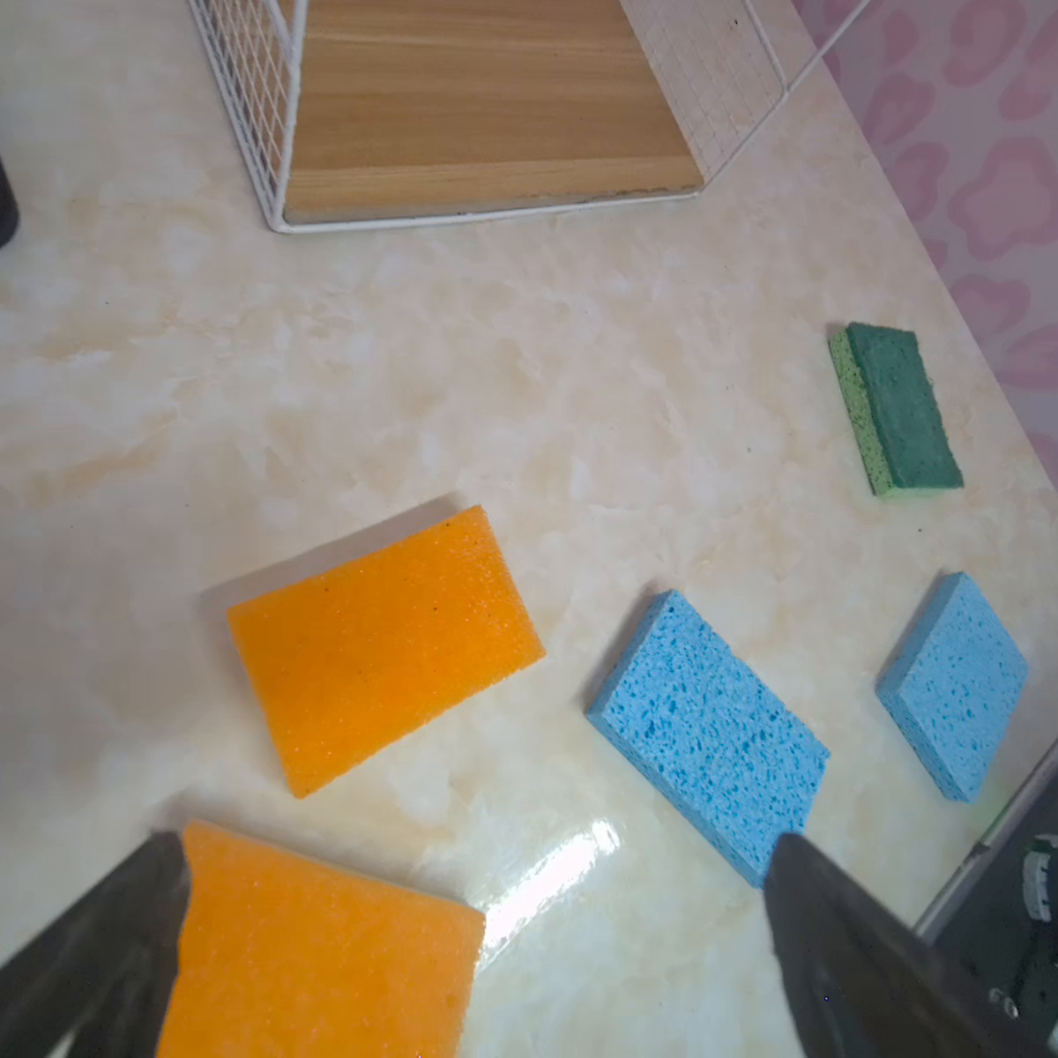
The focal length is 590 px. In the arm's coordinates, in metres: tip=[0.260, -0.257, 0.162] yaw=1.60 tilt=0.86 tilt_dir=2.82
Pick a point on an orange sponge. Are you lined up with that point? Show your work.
Orange sponge: pixel (373, 644)
Going straight down, the gripper lands at: (317, 799)
Error right in the picture: about 0.015 m
Error up in the picture: about 0.054 m
Picture right, in the arm's axes = (cos(yaw), sin(yaw)) = (cos(1.60), sin(1.60)) = (-0.029, 1.000)
Picture up, in the arm's axes = (-sin(yaw), cos(yaw)) = (-1.000, -0.029)
Move = error right * picture right + error up * picture up = 0.015 * (-0.029, 1.000) + 0.054 * (-1.000, -0.029) = (-0.054, 0.013) m
Target = tip + move = (0.260, -0.257) + (-0.054, 0.013) = (0.206, -0.244) m
Distance to move = sqrt((-0.054)^2 + 0.013^2) = 0.056 m
Lined up (within 0.02 m)? 0.056 >= 0.02, so no
